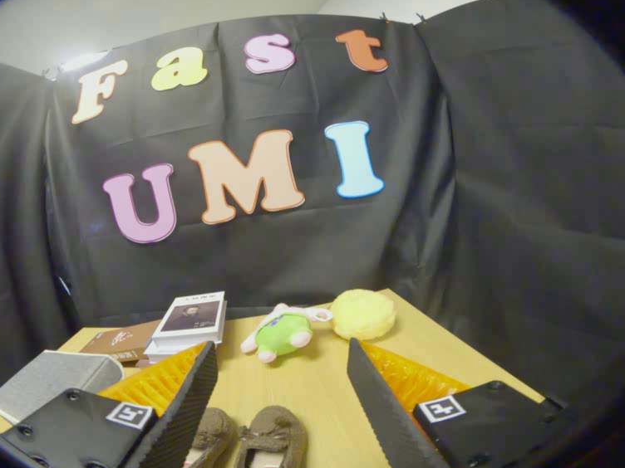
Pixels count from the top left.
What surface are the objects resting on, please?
A light wooden table
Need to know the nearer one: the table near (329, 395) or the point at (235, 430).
point at (235, 430)
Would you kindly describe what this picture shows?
Two gripper fingers with orange inner pads reach over a light wooden table holding a pair of brown shoes, a green and white plush toy, a round yellow object, books and a grey box-like item, in front of a black curtain with colourful letters spelling "Fast UMI".
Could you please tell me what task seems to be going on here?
Possibly picking up or arranging shoes
